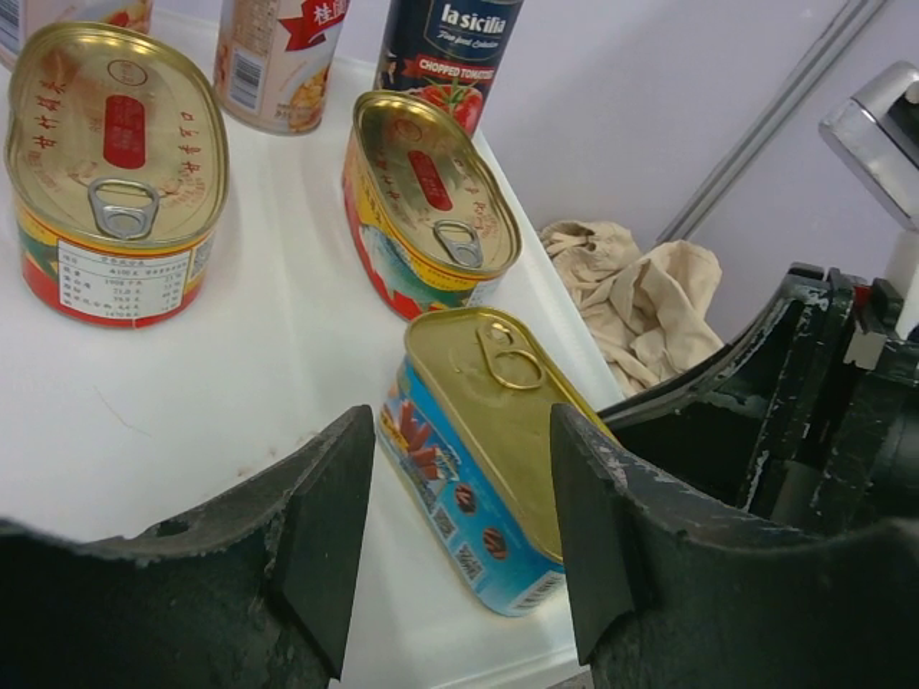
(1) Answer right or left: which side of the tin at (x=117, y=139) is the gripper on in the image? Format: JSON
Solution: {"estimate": "right"}
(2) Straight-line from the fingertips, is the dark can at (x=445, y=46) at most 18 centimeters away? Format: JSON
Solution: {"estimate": false}
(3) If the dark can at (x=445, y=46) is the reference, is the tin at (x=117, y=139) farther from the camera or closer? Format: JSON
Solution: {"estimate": "closer"}
